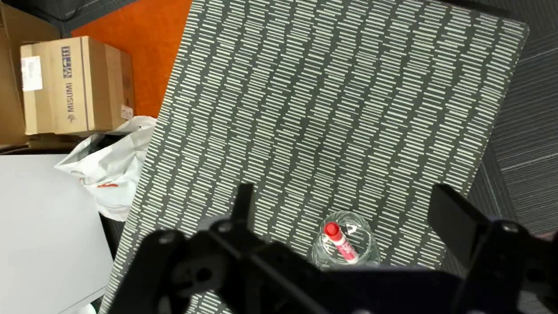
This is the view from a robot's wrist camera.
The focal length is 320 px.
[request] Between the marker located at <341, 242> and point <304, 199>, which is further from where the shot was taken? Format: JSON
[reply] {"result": "point <304, 199>"}
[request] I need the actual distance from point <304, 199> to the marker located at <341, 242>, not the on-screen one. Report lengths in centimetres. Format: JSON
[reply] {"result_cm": 10.6}
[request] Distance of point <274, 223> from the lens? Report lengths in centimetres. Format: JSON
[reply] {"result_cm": 49.0}
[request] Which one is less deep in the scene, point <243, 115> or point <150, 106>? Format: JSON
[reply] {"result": "point <243, 115>"}
